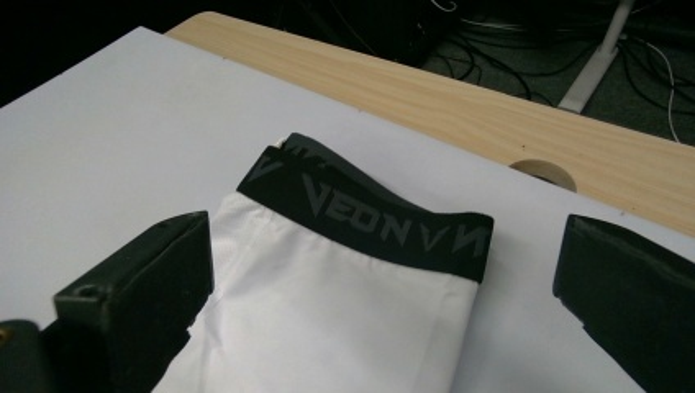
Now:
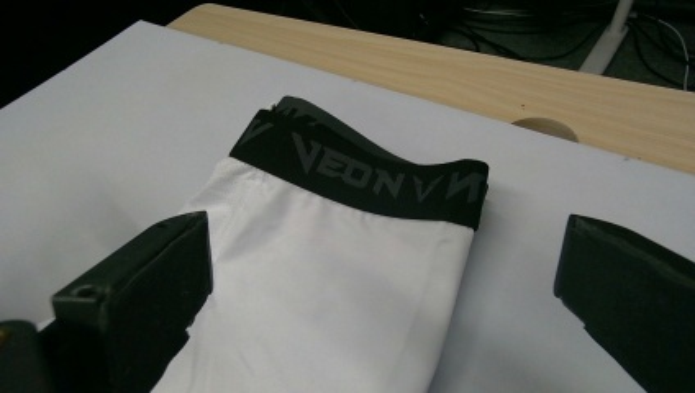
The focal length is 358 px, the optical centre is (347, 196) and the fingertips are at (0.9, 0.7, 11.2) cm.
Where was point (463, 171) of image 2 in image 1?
[469, 224]
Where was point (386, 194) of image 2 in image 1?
[392, 240]
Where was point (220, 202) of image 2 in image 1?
[226, 236]
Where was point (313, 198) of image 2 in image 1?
[321, 241]
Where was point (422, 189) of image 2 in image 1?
[428, 238]
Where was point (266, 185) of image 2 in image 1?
[274, 225]
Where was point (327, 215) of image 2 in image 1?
[334, 258]
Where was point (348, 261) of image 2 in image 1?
[353, 304]
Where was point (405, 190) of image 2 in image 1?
[412, 238]
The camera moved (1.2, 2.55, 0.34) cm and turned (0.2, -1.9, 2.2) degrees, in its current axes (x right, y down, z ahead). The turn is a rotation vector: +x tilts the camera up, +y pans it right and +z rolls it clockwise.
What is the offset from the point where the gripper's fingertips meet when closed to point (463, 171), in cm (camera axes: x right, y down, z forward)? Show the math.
Match in image 1: (469, 224)
Lens distortion: small
Corrected for the turn = (469, 224) rotated by (-0.2, 1.9, -2.2) degrees = (483, 221)
Shift in y = 221 − 171 = 50 px
Pixels from centre = 221 − 196 = 25 px
Depth = (focal length × move down − pixels from centre × move ahead) / shift = (358 × 2.55 − 25 × 0.34) / 50 = (912.9 − 8.5) / 50 = 904.4 / 50 = 18.1 cm
Right of the camera = (x − centre x) × depth / focal length = (463 − 347) × 18.1 / 358 = 5.9 cm
Down from the camera = (y − centre y) × depth / focal length = (171 − 196) × 18.1 / 358 = -1.3 cm
From the fingertips = (right, down, depth) − fingertips = (5.9, -1.3, 18.1) − (0.9, 0.7, 11.2) = (5.0, -2.0, 6.9) cm
Between the fingers? no
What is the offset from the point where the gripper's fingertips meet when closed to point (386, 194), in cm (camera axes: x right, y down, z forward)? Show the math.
Match in image 1: (392, 240)
Lens distortion: small
Corrected for the turn = (392, 240) rotated by (-0.2, 1.9, -2.2) degrees = (406, 239)
Shift in y = 239 − 194 = 45 px
Pixels from centre = 239 − 196 = 43 px
Depth = (focal length × move down − pixels from centre × move ahead) / shift = (358 × 2.55 − 43 × 0.34) / 45 = (912.9 − 14.62) / 45 = 898.28 / 45 = 20.0 cm
Right of the camera = (x − centre x) × depth / focal length = (386 − 347) × 20.0 / 358 = 2.2 cm
Down from the camera = (y − centre y) × depth / focal length = (194 − 196) × 20.0 / 358 = -0.1 cm
From the fingertips = (right, down, depth) − fingertips = (2.2, -0.1, 20.0) − (0.9, 0.7, 11.2) = (1.3, -0.8, 8.8) cm
Between the fingers? no
